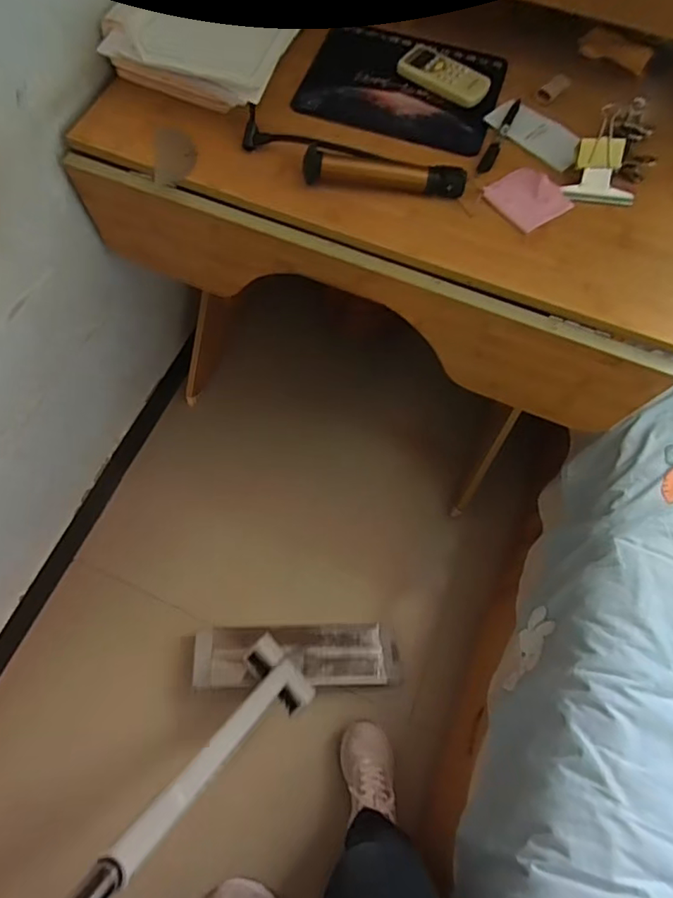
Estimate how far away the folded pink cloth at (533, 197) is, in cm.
66.7
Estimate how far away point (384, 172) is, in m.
0.646
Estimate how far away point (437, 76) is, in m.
0.726
